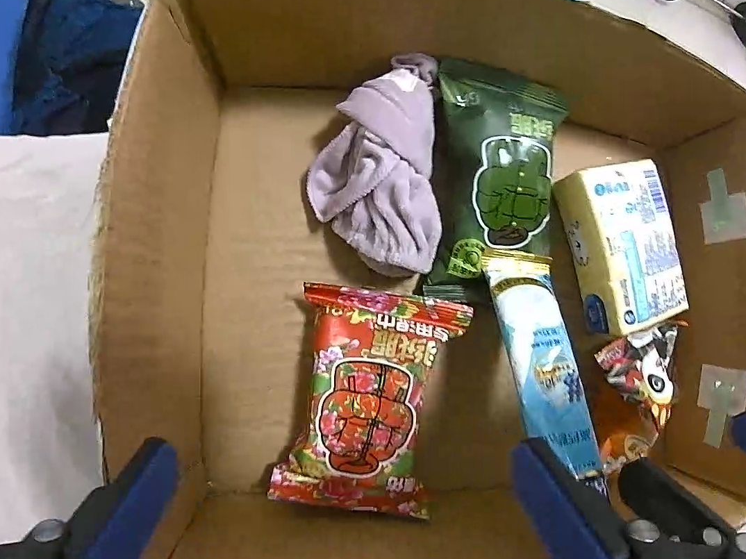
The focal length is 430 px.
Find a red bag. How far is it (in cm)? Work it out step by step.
Location: (368, 402)
Opposite edges: (349, 510), (388, 294)
Apparent size = √((388 − 349)² + (510 − 294)²) = 219 px
True size ≈ 10.6 cm
Depth = focal length × true size / apparent size = 430 × 10.6 / 219 = 20.8 cm
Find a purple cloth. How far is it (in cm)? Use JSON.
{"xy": [382, 187], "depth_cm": 19.1}
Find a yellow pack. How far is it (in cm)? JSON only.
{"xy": [625, 246], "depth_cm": 18.4}
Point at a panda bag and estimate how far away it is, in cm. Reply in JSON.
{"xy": [642, 381], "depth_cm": 17.6}
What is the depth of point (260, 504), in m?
0.211
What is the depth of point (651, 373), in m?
0.177
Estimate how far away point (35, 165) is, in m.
0.216
